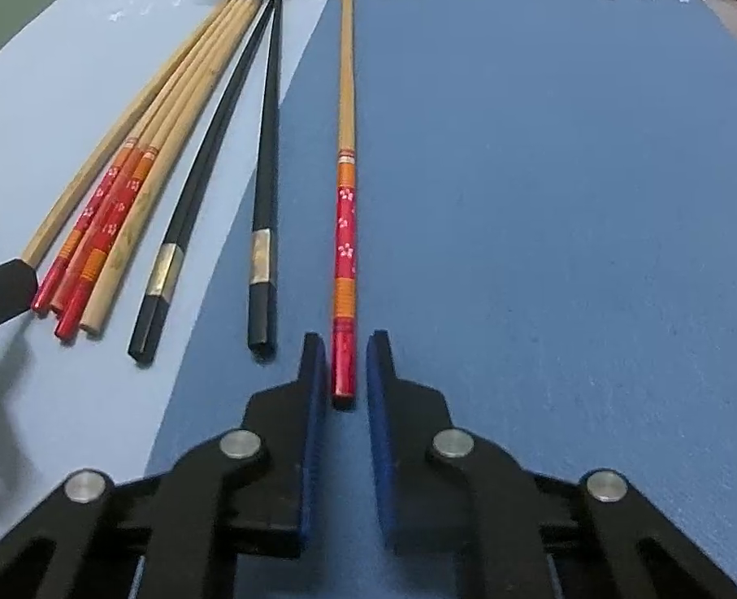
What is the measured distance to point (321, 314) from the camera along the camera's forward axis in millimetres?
140

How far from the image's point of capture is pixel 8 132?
22.6cm

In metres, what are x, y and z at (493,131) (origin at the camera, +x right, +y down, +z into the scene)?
(0.047, -0.062, 0.174)

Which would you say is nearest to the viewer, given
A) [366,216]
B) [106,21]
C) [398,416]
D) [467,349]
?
[398,416]

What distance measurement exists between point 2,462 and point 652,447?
0.608 feet

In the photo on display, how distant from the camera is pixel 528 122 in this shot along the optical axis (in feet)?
0.574

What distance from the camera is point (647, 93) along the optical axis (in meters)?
0.180

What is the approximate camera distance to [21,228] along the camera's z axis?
177 millimetres

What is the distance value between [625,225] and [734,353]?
55 millimetres

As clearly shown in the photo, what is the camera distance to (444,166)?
16.7cm

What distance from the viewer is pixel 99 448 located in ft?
0.402

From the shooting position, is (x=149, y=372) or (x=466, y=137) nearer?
(x=149, y=372)

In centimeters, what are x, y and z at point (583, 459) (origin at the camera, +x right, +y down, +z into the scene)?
(5.2, 4.0, 10.9)

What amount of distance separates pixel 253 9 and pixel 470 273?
8.78 inches

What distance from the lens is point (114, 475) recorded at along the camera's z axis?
118mm

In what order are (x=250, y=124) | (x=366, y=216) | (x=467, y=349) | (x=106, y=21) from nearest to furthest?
(x=467, y=349) → (x=366, y=216) → (x=250, y=124) → (x=106, y=21)

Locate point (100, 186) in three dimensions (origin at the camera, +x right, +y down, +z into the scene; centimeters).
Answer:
(-10.9, -4.3, 17.7)

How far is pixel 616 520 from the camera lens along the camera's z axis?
59mm

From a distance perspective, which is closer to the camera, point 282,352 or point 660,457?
point 660,457

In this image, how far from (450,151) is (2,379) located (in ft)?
0.588

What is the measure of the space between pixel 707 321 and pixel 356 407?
0.104 metres

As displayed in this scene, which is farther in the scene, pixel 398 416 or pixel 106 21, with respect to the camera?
pixel 106 21

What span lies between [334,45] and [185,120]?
8.4cm
